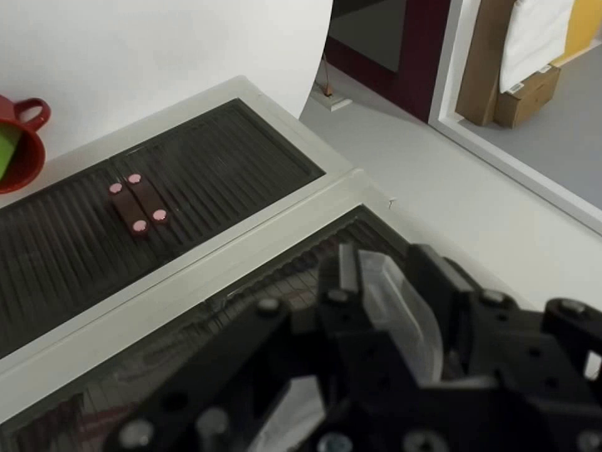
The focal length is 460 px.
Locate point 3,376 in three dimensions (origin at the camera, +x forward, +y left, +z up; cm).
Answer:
(39.5, 25.6, -12.9)

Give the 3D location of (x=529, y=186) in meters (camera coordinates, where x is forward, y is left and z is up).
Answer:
(1.013, -0.502, 0.086)

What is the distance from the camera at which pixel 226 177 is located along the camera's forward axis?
0.554 meters

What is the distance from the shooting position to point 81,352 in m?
0.410

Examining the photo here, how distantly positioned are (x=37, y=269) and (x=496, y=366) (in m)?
0.491

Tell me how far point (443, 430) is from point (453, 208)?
980 millimetres

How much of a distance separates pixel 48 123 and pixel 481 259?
0.775m

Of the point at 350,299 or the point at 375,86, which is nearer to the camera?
the point at 350,299

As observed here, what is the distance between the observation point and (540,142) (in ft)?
3.553

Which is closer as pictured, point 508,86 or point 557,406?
point 557,406

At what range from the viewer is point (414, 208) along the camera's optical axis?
1020mm

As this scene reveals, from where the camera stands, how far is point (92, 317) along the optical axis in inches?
17.04

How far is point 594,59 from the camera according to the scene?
1281mm

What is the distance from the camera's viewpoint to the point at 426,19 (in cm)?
98.9

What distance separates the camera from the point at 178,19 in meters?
0.563

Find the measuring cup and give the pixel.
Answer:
(399, 307)

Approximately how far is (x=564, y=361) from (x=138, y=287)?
0.418 m

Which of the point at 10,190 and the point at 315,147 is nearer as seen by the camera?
the point at 10,190
